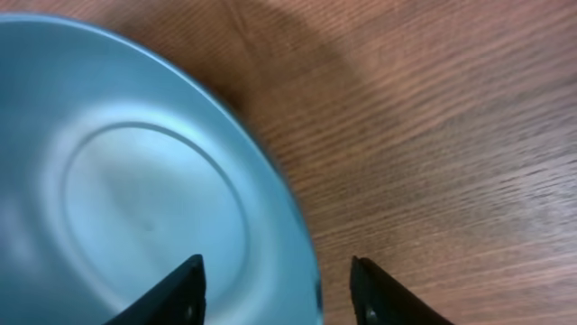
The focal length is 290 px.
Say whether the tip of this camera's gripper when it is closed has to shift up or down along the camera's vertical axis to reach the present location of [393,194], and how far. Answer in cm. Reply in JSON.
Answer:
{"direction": "up", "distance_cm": 2.0}

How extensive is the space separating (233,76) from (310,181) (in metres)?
0.06

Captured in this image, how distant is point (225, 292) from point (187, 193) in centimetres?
5.9

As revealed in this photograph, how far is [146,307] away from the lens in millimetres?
60

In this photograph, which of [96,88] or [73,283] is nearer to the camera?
[96,88]

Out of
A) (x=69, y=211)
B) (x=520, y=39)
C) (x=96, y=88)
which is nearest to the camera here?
(x=520, y=39)

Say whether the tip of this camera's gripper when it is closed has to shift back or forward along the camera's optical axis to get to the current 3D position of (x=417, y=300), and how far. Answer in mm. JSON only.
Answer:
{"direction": "back", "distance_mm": 30}

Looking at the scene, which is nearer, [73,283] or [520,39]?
[520,39]

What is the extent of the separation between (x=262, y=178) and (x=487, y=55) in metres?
0.10

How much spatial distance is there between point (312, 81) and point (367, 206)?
0.06 metres

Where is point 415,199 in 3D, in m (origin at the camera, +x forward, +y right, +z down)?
(0.134, 0.059, 0.017)

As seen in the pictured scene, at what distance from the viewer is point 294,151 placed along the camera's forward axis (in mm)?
138

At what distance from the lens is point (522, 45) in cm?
10.9

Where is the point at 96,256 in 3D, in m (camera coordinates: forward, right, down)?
(0.176, -0.115, 0.058)

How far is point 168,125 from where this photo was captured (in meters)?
0.14

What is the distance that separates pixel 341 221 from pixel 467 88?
79 mm

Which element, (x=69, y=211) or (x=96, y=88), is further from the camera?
(x=69, y=211)

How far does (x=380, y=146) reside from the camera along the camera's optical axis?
0.13 metres

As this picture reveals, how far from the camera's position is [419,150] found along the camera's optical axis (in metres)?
0.13

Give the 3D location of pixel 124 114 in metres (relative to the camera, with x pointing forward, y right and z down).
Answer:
(0.138, -0.076, -0.022)

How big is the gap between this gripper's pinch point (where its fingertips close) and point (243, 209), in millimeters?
53

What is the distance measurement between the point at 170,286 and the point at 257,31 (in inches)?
4.10

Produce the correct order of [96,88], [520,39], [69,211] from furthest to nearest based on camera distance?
1. [69,211]
2. [96,88]
3. [520,39]

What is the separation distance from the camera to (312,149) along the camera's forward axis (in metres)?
0.14

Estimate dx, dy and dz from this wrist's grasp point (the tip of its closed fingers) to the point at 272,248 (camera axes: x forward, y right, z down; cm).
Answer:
(4.5, -0.6, 0.7)

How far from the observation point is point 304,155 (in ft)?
0.45

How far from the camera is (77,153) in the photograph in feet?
0.51
